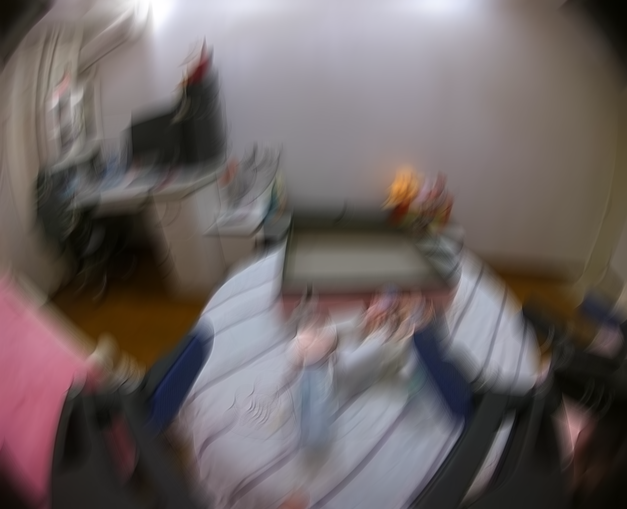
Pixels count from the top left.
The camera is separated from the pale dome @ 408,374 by 23.0 centimeters.
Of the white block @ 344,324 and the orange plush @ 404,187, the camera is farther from the orange plush.
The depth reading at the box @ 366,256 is 48.6 centimeters.
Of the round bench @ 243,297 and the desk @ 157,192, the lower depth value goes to the round bench.
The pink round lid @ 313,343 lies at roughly 25.3 centimeters from the camera.
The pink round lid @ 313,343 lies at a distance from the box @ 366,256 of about 27.7 centimeters.
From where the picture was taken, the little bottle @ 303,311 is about 29.8 centimeters away.
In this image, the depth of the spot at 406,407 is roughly 21.8 centimeters.
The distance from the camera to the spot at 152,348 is 104.5 centimeters.
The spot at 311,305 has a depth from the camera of 30.1 centimeters.
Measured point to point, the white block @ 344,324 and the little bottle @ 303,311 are 5.5 centimeters apart.
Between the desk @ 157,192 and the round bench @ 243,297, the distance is 105.0 centimeters.
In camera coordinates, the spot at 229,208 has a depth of 146.0 centimeters.
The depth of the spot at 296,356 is 25.2 centimeters.
